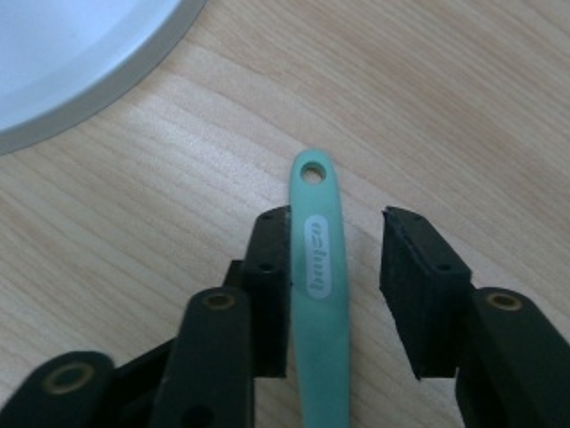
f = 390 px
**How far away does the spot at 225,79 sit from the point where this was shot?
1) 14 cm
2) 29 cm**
1

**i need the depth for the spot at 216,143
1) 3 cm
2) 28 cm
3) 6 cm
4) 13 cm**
4

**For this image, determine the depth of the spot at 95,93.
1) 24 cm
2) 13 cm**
2

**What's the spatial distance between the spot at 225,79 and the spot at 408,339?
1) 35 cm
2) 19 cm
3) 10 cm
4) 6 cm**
3

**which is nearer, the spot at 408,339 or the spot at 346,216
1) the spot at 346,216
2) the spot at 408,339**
2

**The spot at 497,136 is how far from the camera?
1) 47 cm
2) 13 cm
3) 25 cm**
2

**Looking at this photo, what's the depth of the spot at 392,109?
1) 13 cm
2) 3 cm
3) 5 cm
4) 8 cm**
1

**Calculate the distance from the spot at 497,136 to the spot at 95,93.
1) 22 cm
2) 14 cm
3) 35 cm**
2

